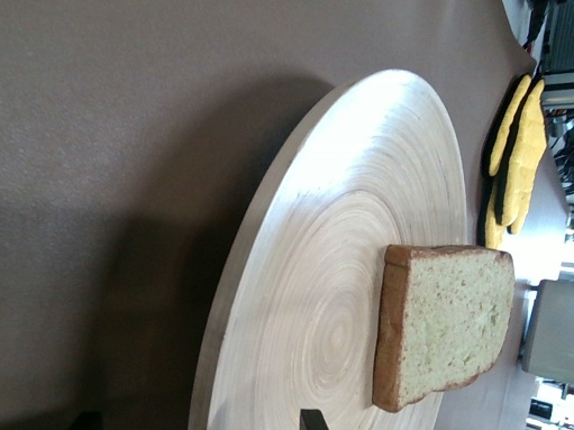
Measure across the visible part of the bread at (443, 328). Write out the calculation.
True size ≈ 11.0 cm
Opposite edges: (437, 391), (452, 244)
Size in pixels = sqrt((452 - 437)^2 + (391 - 244)^2) = 148 px
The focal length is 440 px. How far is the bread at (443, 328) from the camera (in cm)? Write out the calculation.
Distance = focal length * true size / size in pixels = 440 * 11.0 / 148 = 32.7 cm
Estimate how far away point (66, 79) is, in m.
0.128
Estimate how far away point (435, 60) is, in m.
0.355
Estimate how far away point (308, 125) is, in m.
0.157
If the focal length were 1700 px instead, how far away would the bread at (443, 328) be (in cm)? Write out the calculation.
Distance = focal length * true size / size in pixels = 1700 * 11.0 / 148 = 126.4 cm
